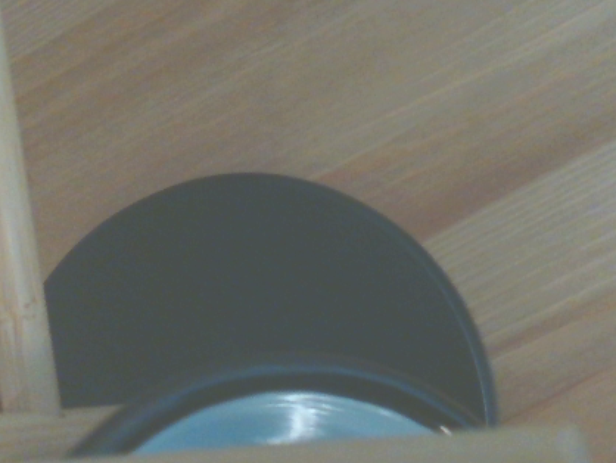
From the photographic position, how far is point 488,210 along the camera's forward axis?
26.9cm

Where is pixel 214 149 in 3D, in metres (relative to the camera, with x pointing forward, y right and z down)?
(0.295, -0.031, -0.027)

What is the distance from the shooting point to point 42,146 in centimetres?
31.1

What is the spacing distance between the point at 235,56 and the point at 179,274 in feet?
0.253

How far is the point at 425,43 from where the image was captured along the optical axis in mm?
282

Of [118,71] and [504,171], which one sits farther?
[118,71]

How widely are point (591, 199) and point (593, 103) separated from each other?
0.029m

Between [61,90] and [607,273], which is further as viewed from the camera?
[61,90]

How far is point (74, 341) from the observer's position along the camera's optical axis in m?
0.276

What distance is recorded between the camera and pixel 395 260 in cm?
25.8

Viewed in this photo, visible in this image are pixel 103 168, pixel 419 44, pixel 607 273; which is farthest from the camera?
pixel 103 168

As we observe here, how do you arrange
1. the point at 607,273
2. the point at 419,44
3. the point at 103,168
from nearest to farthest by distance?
1. the point at 607,273
2. the point at 419,44
3. the point at 103,168

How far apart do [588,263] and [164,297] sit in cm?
12.7

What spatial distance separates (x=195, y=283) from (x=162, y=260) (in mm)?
13

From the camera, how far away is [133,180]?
0.300 metres

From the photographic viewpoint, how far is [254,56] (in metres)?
0.296

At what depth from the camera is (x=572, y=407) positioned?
0.255 metres

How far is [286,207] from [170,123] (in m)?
0.059

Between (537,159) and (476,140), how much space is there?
19 mm

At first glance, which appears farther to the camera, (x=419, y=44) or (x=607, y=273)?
(x=419, y=44)

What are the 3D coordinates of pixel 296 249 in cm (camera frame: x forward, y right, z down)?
(26.5, -0.3, 0.5)

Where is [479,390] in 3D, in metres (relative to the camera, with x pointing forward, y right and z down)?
(0.247, 0.048, 0.044)

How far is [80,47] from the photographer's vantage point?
12.33 inches
